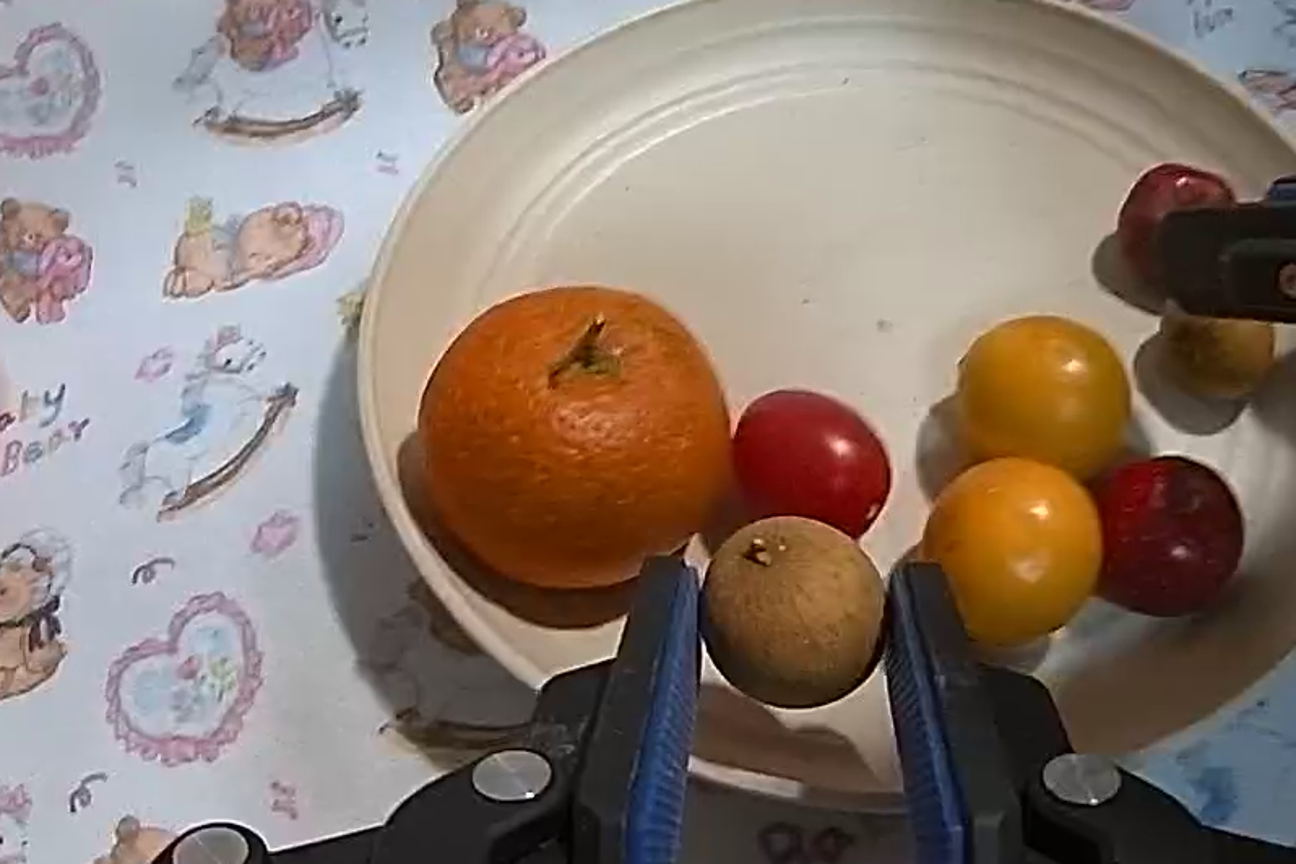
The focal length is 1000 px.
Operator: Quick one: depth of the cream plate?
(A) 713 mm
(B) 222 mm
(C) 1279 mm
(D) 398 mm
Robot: (B)
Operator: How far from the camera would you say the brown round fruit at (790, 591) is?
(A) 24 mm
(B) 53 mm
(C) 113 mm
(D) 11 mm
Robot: (C)
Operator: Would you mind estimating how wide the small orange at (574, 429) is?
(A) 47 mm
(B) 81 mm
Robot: (A)
